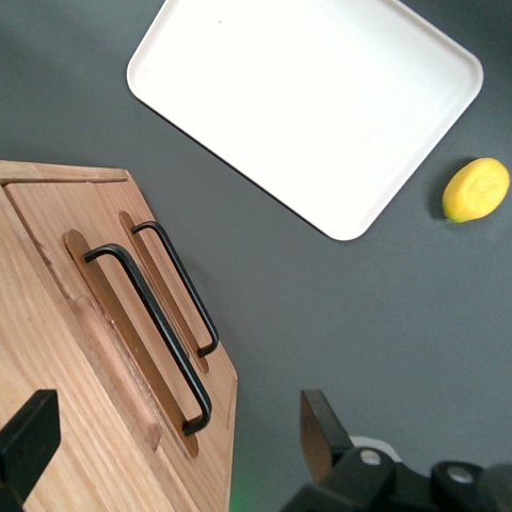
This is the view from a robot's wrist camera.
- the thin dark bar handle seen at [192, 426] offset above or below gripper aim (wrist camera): Down by 99 mm.
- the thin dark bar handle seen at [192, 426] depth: 319 mm.
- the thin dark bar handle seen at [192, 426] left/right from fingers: Right by 2 mm.
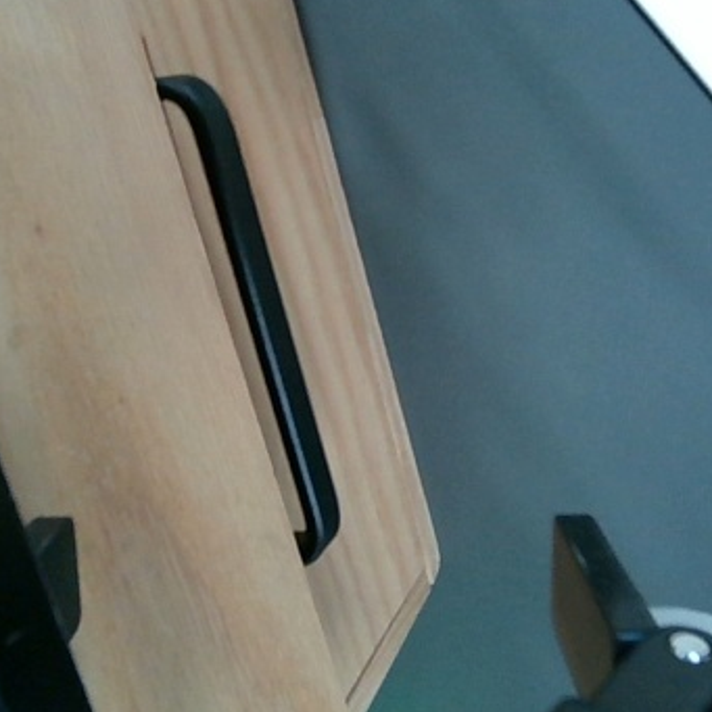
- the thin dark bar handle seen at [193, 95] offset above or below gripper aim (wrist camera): Up by 89 mm.
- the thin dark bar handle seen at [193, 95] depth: 244 mm.
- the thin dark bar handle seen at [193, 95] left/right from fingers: Left by 41 mm.
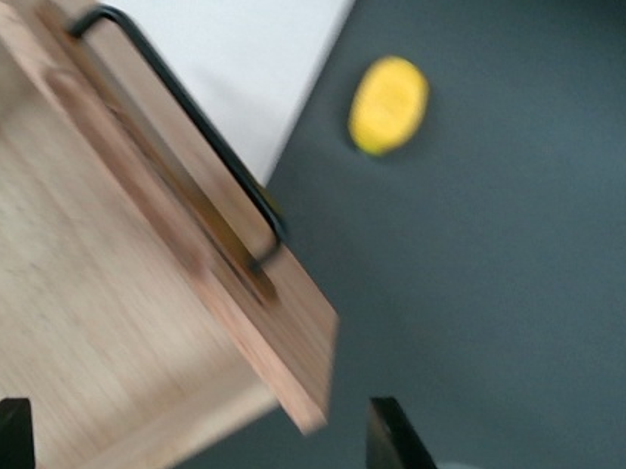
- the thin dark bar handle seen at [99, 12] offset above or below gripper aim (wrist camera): Up by 134 mm.
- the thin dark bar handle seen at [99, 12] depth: 274 mm.
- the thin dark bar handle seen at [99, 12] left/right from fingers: Left by 54 mm.
